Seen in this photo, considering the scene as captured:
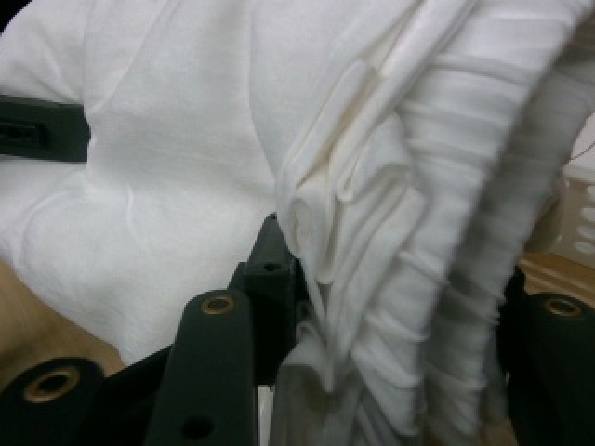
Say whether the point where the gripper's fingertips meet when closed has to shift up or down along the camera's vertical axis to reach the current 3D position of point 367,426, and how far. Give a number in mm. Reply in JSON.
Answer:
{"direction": "down", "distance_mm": 28}

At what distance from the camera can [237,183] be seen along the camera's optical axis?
0.416 ft

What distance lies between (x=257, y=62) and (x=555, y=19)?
0.058 m

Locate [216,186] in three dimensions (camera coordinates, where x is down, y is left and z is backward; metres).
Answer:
(-0.012, 0.026, -0.132)

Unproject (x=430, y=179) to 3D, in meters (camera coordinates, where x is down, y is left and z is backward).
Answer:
(-0.007, -0.020, -0.061)

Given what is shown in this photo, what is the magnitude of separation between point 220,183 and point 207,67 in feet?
0.117

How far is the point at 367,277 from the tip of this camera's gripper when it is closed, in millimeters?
47

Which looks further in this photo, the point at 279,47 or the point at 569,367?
the point at 279,47

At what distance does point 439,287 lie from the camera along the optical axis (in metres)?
0.059

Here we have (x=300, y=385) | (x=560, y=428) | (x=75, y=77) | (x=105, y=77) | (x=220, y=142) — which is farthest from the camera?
(x=75, y=77)

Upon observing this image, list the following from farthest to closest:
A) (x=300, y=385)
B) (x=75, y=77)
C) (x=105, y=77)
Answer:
(x=75, y=77), (x=105, y=77), (x=300, y=385)

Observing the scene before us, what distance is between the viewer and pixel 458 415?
0.068 metres

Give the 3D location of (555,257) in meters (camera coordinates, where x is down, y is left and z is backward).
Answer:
(0.018, -0.137, -0.205)

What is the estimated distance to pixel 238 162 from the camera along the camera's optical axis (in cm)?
12.2

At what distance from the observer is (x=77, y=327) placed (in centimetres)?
32.4

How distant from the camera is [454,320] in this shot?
6.8cm

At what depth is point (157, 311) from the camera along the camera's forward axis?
12.9 centimetres

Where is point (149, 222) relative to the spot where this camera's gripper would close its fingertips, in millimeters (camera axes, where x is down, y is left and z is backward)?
(-7, 65, -27)

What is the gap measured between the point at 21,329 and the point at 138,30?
32.6 cm

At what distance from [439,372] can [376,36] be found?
57mm

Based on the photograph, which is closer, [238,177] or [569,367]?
[569,367]

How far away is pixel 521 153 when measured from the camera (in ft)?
0.226

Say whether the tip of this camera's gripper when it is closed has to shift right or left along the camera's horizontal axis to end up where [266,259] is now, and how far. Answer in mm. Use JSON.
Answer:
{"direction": "left", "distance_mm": 23}

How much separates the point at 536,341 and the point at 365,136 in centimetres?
4.2

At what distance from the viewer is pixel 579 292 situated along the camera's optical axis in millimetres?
190

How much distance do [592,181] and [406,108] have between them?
11.8 cm

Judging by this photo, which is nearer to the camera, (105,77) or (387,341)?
(387,341)
